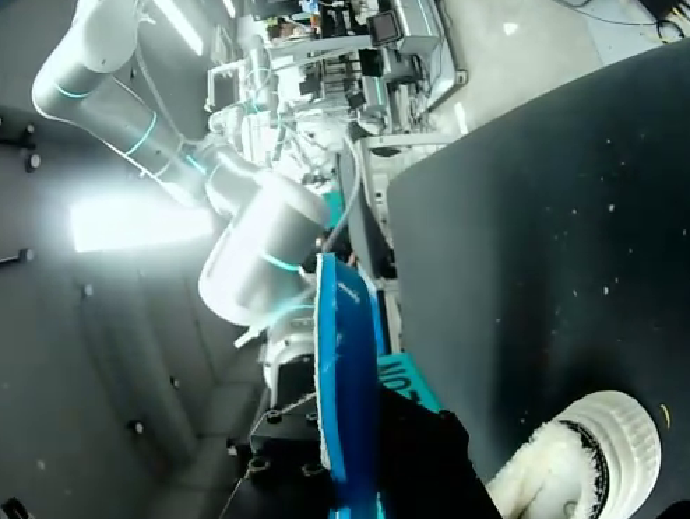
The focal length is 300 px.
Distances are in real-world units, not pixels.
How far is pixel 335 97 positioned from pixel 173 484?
17.338ft

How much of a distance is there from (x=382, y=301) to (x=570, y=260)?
4.158 ft

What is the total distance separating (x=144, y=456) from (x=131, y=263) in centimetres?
210.2

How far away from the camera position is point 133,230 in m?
1.976

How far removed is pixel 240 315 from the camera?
0.322m

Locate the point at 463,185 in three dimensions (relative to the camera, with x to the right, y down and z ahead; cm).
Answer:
(11.4, -7.4, 26.7)

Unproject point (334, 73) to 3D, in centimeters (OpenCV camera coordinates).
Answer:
(-15.3, -234.8, 319.5)

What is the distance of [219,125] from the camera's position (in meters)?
1.185

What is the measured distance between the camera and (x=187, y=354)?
3.408 m

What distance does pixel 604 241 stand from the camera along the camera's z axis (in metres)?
0.104

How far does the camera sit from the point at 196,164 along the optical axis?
1.601 feet

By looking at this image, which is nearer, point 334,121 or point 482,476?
point 482,476

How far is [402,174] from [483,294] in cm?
29.1

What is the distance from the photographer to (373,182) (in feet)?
4.026

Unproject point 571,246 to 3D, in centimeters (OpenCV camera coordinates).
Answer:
(12.7, -1.0, 13.1)

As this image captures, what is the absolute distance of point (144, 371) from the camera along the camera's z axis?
2.511m

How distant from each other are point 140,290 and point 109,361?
0.887 meters

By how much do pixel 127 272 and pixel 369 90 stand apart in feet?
10.210

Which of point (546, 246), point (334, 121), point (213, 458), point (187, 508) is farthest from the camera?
point (334, 121)

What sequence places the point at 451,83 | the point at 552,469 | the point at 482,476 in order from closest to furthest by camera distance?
the point at 552,469 → the point at 482,476 → the point at 451,83

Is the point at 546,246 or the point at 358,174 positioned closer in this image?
the point at 546,246

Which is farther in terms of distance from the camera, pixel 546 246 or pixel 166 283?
pixel 166 283

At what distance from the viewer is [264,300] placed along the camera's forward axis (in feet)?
1.061
